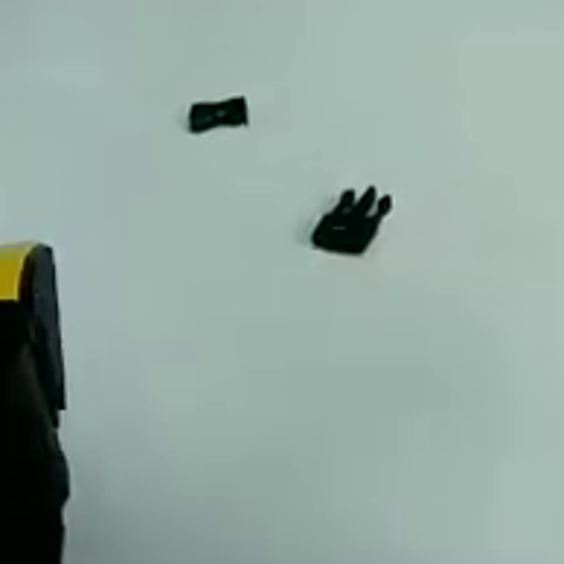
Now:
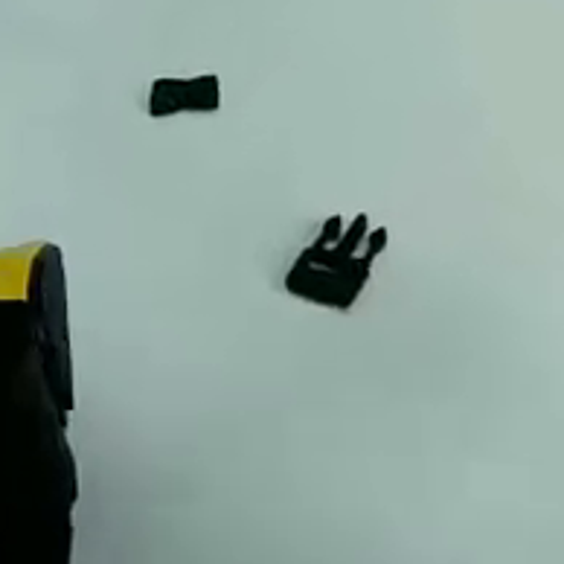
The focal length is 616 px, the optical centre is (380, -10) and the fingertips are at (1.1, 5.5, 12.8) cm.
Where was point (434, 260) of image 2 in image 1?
[444, 269]
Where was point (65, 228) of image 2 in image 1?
[83, 245]
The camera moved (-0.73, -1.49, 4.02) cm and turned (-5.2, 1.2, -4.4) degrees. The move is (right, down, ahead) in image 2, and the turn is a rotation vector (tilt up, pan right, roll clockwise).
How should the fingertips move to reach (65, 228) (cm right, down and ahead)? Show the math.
Same point in image 1: (83, 245)
Lens distortion: too large to triangulate
Depth ~ 17.5 cm
Right of the camera ~ -10.5 cm
Down from the camera ~ 7.9 cm
From the fingertips = (right, down, depth) - fingertips = (-10.5, 7.9, 17.5) - (1.1, 5.5, 12.8) = (-11.6, 2.4, 4.7) cm
Would the fingertips close on that exact spot? no
